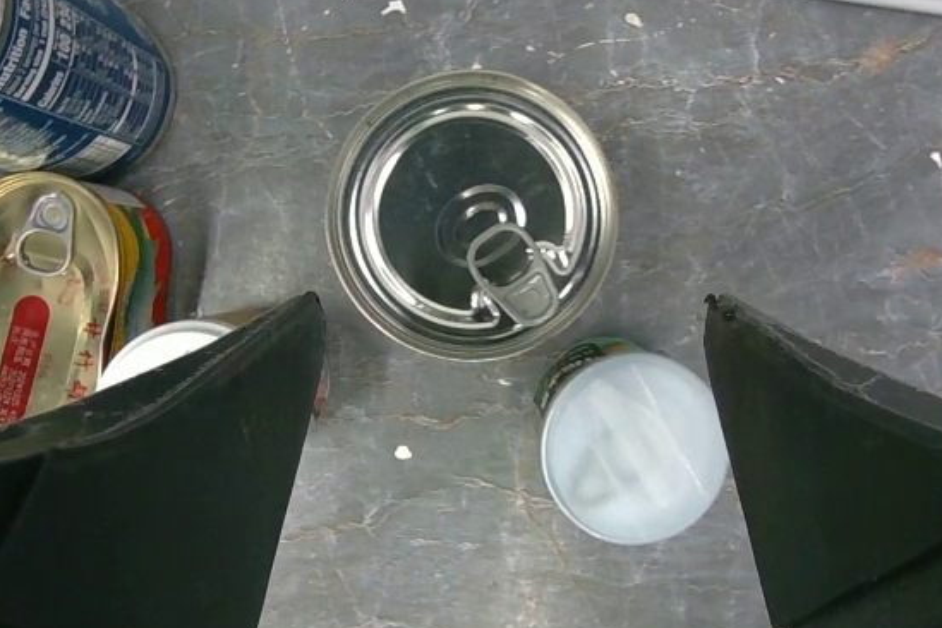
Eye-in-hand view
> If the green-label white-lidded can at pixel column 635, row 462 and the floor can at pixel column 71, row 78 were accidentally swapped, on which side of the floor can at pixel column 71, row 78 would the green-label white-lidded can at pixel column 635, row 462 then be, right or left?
Left
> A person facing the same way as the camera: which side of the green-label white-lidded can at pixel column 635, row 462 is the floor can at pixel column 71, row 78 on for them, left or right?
Left
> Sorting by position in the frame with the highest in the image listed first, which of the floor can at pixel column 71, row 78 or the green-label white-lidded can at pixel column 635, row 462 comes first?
The floor can
